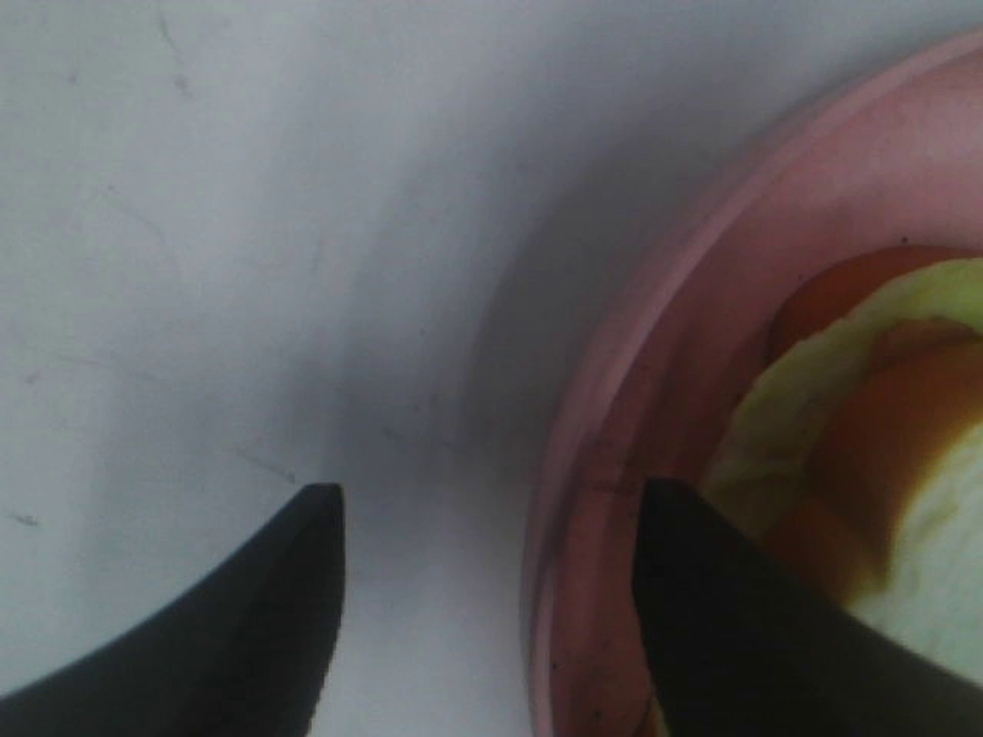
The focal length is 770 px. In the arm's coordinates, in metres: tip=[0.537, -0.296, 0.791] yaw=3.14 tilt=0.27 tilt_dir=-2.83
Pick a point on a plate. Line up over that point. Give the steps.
Plate: pixel (615, 432)
Going straight down, the gripper lands at: (445, 451)
Gap right in the picture ~ 0.024 m
Gap up in the picture ~ 0.011 m
Picture right, in the arm's axes = (cos(yaw), sin(yaw)) = (cos(3.14), sin(3.14)) = (-1.000, 0.002)
Picture up, in the arm's axes = (-sin(yaw), cos(yaw)) = (-0.002, -1.000)
Move = gap right * picture right + gap up * picture up = 0.024 * (-1.000, 0.002) + 0.011 * (-0.002, -1.000) = (-0.024, -0.011) m
Goal = tip + move = (0.537, -0.296) + (-0.024, -0.011) = (0.513, -0.307) m
Distance to move = sqrt((-0.024)**2 + (-0.011)**2) = 0.026 m
Already lined up (within 0.02 m)? 0.026 >= 0.02, so no
